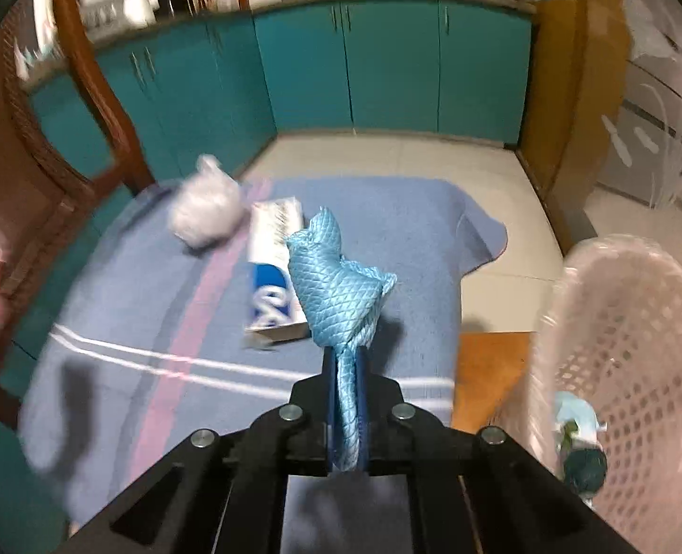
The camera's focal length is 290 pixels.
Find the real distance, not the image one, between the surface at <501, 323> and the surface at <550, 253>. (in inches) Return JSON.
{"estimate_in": 14.3}

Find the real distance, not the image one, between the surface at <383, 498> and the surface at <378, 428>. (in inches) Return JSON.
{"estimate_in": 3.3}

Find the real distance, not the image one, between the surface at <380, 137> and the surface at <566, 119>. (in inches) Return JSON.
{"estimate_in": 35.3}

